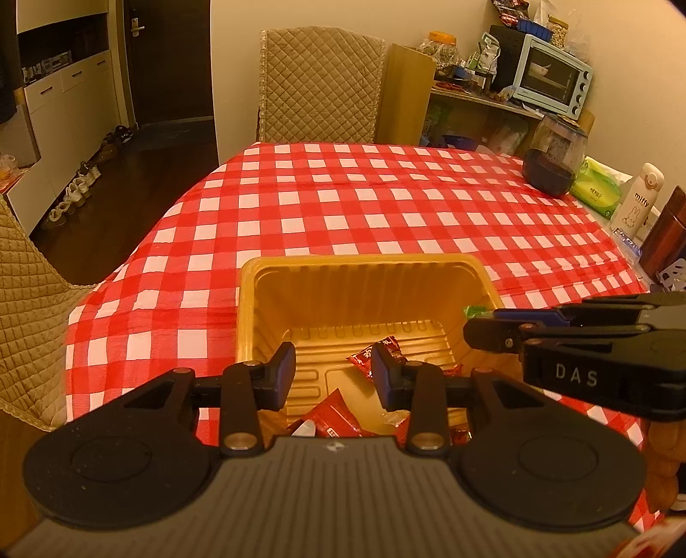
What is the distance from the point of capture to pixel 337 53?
0.915 metres

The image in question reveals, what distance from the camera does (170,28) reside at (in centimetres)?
187.5

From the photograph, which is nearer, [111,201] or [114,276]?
[114,276]

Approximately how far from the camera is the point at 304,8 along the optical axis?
0.924 m

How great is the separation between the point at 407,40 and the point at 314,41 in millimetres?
453

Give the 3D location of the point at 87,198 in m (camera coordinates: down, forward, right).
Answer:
(-0.484, 1.636, -1.656)

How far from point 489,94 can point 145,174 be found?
209.4 centimetres

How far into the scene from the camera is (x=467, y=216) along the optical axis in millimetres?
448

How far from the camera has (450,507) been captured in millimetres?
40

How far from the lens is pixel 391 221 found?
1.371 feet

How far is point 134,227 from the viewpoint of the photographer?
1.477 m

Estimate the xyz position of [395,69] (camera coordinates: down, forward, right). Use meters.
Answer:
(-0.800, 1.079, 0.244)

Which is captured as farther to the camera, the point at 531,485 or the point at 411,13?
the point at 411,13

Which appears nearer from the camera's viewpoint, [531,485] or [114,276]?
[531,485]

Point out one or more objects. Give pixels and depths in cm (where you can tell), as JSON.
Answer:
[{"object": "yellow ribbed plastic tray", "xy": [365, 274], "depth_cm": 26.8}, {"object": "red-and-white checked tablecloth", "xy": [365, 206], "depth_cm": 43.6}, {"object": "lid", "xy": [567, 123], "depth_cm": 46.4}, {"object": "brown metallic flask", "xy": [666, 231]}, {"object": "green tissue pack", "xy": [598, 189], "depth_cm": 54.1}]

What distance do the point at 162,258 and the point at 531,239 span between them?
1.704 ft

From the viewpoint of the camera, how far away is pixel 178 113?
247.1cm

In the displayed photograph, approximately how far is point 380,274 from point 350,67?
3.242 feet
